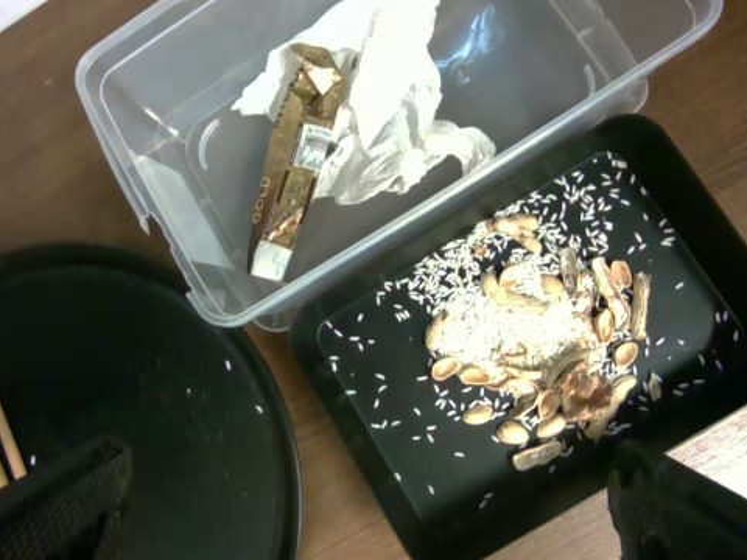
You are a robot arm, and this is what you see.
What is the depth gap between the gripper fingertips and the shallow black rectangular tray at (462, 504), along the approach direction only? Roughly 17.3 cm ahead of the tips.
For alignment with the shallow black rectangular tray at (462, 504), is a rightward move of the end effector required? yes
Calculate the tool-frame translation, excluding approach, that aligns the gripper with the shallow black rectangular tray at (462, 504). Move 6.3 cm to the right and 20.6 cm down.
